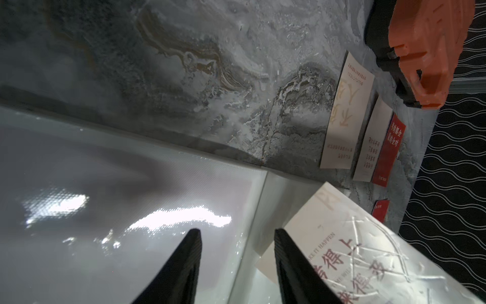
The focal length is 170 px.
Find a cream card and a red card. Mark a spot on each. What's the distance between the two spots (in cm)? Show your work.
Cream card: pixel (357, 79), depth: about 24.2 cm
Red card: pixel (395, 132), depth: about 37.7 cm
Difference in the image plane: about 19.0 cm
Depth difference = 37.7 - 24.2 = 13.5 cm
Total distance = sqrt(difference in the image plane^2 + depth difference^2) = sqrt(19.0^2 + 13.5^2) = 23.3 cm
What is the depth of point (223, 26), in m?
0.124
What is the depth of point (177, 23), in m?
0.108
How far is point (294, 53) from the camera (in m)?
0.167
